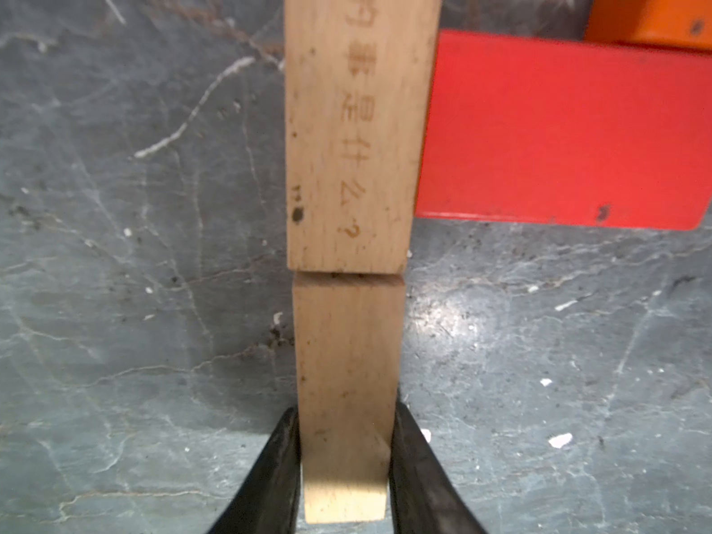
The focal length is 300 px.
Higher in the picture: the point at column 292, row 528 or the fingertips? the fingertips
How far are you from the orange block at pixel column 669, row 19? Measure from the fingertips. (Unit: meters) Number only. 0.112
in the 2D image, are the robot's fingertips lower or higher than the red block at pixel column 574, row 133 lower
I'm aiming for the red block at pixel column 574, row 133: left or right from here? right
